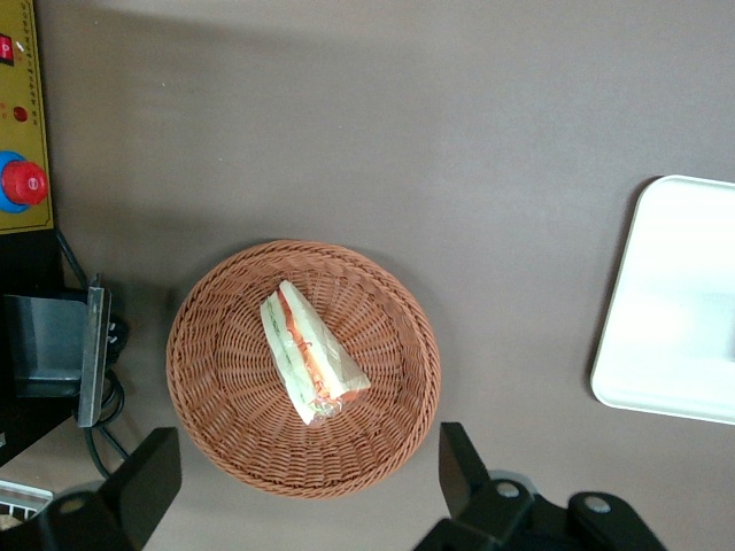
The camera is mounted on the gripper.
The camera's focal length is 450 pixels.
teleop here, will the round wicker basket near (230,448) fit between the pads at 50cm open? (Y/N)

Y

What depth would a depth sensor at the camera report for the wedge sandwich near (309,354)? No need to be exact.

42cm

Report the depth value at the round wicker basket near (230,448). No need to be exact.

51cm

